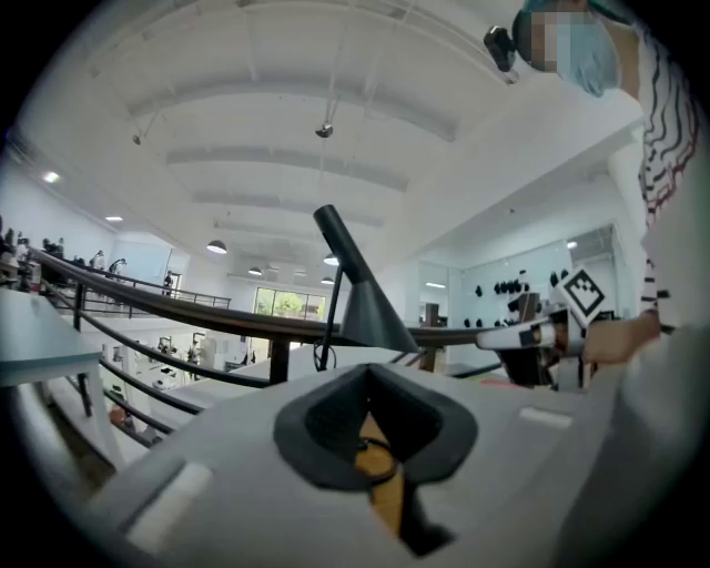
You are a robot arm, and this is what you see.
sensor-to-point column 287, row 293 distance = 6.66 m
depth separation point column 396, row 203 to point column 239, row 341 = 1.88 m
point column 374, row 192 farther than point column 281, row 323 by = 3.16 m
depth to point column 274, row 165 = 2.95 m
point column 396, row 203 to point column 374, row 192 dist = 0.69 m
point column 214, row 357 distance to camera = 5.07 m
